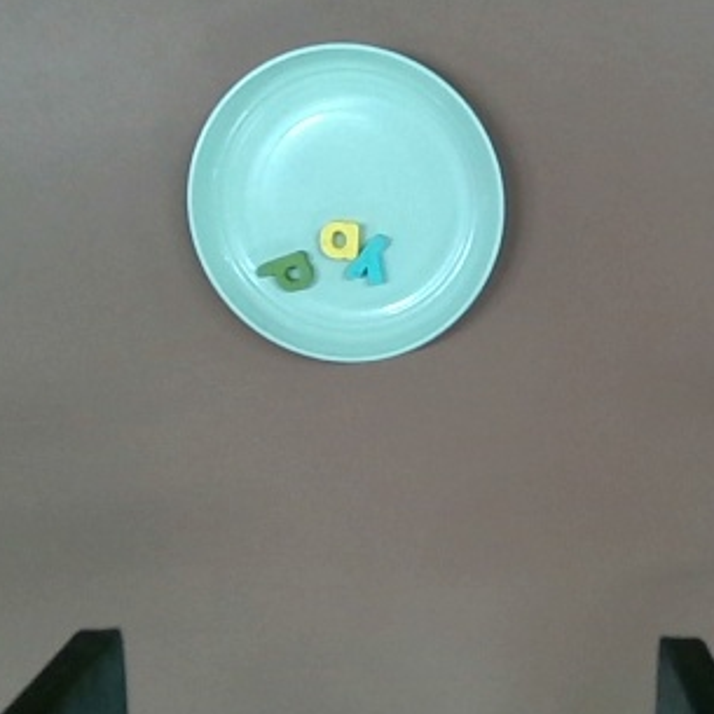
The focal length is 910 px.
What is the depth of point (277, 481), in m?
0.639
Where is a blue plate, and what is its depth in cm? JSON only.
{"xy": [342, 129], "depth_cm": 56.9}
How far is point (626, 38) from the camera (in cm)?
55.3
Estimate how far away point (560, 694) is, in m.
0.674
